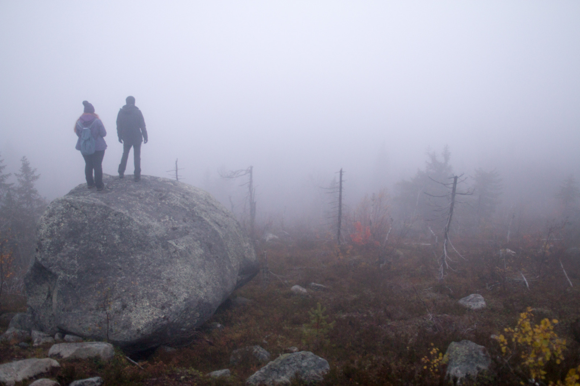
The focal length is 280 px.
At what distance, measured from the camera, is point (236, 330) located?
8.99m

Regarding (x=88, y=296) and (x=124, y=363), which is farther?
(x=88, y=296)

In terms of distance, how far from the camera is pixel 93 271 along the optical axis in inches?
295

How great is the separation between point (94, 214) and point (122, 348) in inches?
154

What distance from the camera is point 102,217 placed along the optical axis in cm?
826

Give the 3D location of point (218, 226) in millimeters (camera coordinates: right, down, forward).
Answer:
(-2775, 1292, 10742)

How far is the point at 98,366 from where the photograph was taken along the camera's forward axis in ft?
18.6

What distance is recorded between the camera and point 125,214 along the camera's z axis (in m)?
8.56

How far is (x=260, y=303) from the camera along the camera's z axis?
456 inches

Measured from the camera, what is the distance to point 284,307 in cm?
1111

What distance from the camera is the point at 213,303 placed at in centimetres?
874

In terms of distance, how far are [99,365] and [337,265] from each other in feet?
40.8

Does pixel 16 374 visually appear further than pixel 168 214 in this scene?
No

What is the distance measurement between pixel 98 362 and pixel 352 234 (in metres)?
17.3

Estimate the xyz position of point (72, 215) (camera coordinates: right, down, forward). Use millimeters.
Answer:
(-6404, 668, 8125)

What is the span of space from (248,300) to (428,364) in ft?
23.5

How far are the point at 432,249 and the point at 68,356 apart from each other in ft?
64.8

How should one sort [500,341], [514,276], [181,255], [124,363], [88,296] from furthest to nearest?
[514,276], [181,255], [88,296], [124,363], [500,341]

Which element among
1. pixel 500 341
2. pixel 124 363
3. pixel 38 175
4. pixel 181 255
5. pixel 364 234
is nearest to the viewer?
pixel 500 341

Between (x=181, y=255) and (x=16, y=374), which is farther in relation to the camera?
(x=181, y=255)

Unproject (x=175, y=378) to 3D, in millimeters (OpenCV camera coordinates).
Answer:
(-2374, 3856, 5723)

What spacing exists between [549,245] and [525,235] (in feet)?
11.5

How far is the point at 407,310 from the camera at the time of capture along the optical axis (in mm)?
10406
